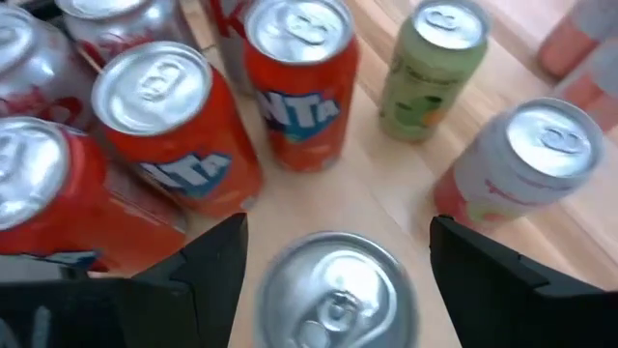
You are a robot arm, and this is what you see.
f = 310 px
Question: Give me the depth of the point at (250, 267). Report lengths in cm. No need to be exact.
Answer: Depth: 23 centimetres.

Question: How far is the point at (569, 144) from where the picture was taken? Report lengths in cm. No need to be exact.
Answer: Depth: 18 centimetres.

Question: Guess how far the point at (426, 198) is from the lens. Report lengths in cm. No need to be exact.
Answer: Close to 30 centimetres.

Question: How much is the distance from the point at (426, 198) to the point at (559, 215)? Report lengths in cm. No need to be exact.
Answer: About 12 centimetres apart.

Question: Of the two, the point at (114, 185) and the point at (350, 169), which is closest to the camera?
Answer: Going with the point at (114, 185).

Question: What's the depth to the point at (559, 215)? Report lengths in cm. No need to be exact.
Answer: 29 centimetres from the camera.

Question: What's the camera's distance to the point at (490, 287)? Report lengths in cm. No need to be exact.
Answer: Maybe 8 centimetres.

